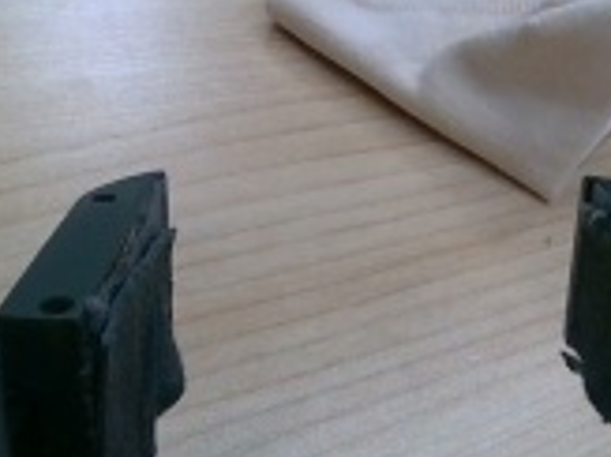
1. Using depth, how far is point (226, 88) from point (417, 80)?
0.043 metres.
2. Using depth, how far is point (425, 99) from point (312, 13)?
0.035 metres.
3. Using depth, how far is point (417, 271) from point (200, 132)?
0.054 metres.
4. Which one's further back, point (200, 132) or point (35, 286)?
Point (200, 132).
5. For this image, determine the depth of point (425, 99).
0.179 metres.
